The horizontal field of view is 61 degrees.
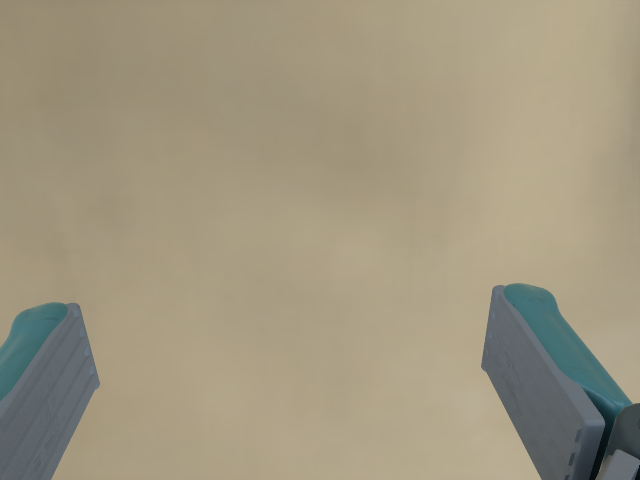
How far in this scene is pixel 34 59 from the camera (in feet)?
0.467

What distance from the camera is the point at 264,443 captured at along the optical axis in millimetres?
201

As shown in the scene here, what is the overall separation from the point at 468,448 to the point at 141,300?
13.3 cm

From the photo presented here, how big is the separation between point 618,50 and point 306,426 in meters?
0.156

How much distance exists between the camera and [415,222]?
168mm

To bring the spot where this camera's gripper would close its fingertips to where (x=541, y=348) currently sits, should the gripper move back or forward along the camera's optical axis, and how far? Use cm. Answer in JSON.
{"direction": "back", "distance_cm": 2.6}

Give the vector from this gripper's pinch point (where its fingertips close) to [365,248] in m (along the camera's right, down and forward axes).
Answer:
(0.021, -0.020, 0.037)

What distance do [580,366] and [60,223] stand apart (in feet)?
0.464

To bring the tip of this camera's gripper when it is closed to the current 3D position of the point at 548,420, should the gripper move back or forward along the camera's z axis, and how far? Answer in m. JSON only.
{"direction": "back", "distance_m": 0.031}

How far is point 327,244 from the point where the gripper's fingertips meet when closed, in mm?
42

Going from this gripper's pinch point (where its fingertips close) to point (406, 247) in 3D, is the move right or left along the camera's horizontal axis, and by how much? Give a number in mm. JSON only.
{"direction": "right", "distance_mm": 34}

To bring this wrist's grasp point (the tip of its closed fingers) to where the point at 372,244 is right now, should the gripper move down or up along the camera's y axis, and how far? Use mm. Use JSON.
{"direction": "up", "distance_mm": 21}

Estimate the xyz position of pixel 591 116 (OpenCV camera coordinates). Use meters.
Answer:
(0.078, -0.036, 0.158)

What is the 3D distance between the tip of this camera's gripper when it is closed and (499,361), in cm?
5.0

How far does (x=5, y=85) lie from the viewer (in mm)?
145

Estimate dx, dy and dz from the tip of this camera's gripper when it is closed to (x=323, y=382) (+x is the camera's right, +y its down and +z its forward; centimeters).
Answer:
(0.8, 2.7, 5.7)

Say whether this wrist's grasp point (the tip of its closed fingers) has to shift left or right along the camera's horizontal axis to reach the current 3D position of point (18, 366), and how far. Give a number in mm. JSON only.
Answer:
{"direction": "left", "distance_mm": 51}

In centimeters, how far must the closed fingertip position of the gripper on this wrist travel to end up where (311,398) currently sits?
6.8

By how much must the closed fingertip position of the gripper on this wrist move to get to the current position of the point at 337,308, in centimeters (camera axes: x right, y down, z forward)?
(1.3, 0.0, 4.5)

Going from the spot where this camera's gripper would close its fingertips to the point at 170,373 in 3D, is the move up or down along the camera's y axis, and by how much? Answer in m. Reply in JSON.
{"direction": "down", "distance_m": 0.022}
